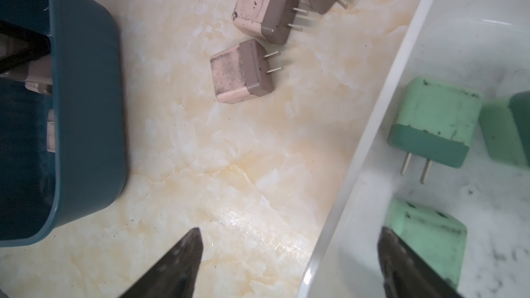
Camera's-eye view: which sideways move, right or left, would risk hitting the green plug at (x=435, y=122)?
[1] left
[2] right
[2] right
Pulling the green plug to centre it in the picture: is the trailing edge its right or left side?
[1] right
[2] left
[1] right
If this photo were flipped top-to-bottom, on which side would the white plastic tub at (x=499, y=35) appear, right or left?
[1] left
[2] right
[2] right
